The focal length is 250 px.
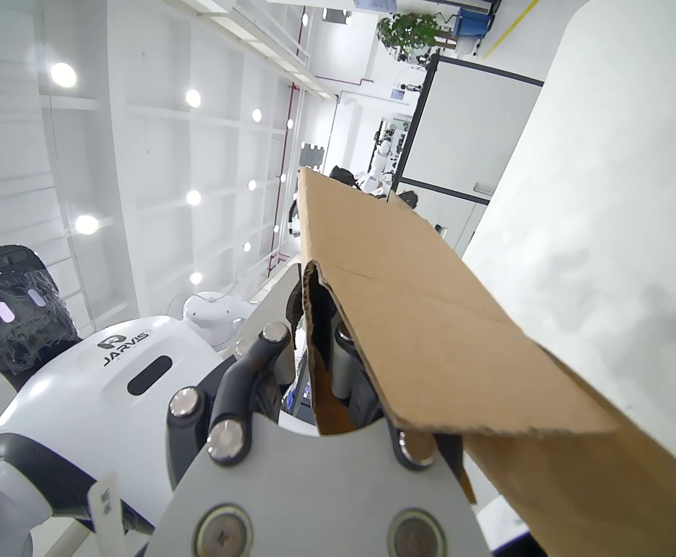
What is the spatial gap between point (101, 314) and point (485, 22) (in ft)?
24.336

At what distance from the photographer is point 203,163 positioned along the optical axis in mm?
4791

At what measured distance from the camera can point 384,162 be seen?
1.916 metres

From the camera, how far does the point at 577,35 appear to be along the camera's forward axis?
360 mm

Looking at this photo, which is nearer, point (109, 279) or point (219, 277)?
point (109, 279)

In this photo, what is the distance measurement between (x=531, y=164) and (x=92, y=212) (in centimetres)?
517.0

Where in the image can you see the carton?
[421,328]

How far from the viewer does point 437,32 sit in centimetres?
376.6

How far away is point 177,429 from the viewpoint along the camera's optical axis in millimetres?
64

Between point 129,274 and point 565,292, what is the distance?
5118 mm

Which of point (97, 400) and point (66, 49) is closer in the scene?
point (97, 400)

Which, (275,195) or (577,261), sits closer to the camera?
(577,261)

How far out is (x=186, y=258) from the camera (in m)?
5.036

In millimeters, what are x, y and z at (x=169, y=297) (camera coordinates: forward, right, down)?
(4864, -2980, 499)

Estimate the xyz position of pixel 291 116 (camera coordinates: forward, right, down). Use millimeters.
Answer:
(6510, -884, -4042)

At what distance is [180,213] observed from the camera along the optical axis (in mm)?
4684

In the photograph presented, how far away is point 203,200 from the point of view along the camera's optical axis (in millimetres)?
5076

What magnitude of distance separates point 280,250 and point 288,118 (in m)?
3.593
